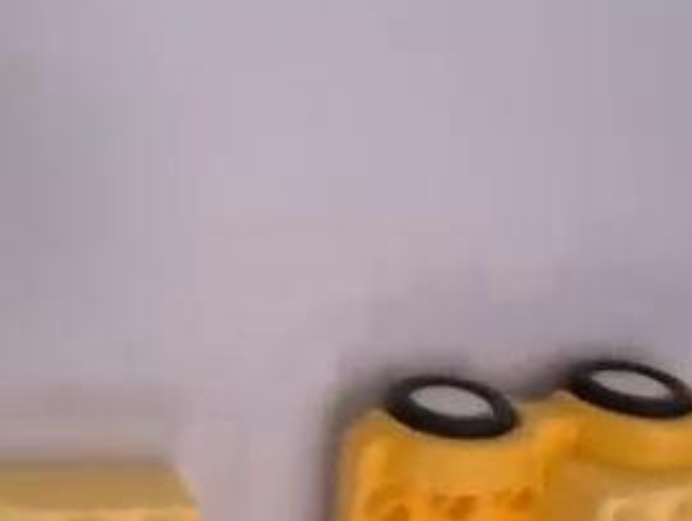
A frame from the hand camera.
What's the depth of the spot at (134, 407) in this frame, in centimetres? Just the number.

20.6

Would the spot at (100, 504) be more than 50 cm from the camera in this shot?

no

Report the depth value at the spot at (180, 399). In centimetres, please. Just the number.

21.0

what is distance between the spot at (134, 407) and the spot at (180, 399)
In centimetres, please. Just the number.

1.0

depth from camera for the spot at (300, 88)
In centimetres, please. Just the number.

20.3

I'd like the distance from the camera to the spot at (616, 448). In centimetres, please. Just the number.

22.9

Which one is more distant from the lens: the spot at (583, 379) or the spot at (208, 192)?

spot at (583, 379)

